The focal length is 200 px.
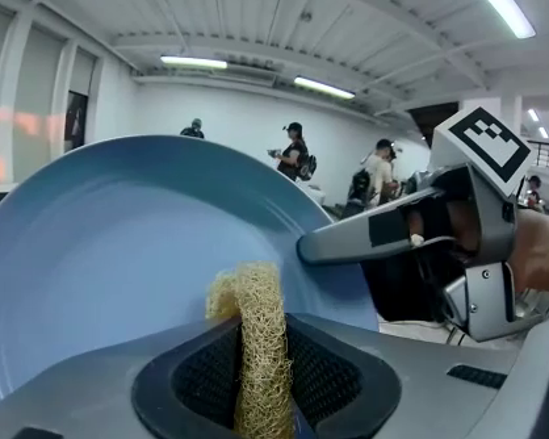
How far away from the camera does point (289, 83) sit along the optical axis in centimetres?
388.9

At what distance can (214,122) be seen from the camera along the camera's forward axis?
4046 millimetres

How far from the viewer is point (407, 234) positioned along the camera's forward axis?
11.5 cm

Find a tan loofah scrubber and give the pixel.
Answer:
[259,368]

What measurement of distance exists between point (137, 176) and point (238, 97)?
15.546 feet

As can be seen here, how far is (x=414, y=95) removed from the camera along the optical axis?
3069 millimetres

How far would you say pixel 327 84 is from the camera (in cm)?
314.2

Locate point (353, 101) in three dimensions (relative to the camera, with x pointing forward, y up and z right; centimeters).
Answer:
(421.0, 279.3, 193.1)

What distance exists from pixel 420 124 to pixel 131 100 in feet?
20.688

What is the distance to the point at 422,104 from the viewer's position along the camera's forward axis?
3.092 metres

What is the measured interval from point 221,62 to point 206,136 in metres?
1.696

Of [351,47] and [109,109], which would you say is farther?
[109,109]

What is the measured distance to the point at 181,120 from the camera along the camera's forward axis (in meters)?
3.885

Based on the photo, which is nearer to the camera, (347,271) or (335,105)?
(347,271)

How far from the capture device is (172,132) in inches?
154.26

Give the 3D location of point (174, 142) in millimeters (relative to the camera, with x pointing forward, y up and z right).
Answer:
(124, 54, -70)

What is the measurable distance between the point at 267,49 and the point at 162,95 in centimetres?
262.9

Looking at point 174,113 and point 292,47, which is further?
point 174,113
